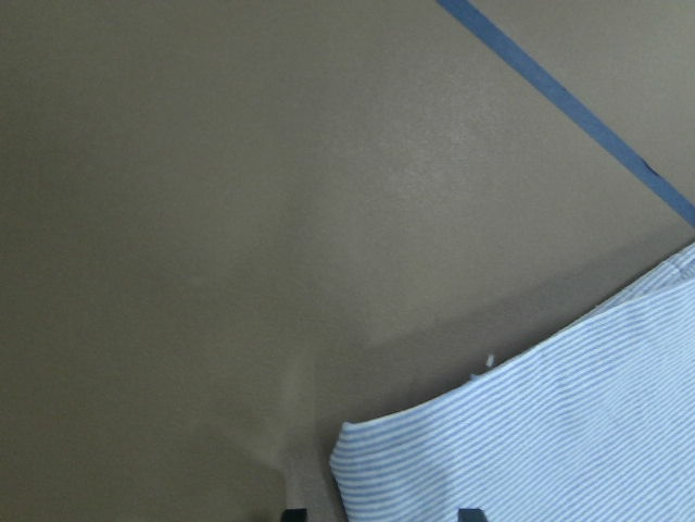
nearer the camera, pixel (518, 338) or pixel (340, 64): pixel (340, 64)
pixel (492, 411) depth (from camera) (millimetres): 174
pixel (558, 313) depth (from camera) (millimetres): 212
